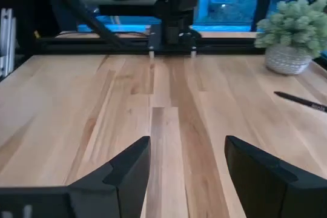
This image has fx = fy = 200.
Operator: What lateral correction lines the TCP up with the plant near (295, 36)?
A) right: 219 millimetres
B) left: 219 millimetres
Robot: A)
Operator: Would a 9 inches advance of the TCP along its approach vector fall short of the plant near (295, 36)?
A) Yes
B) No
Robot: A)
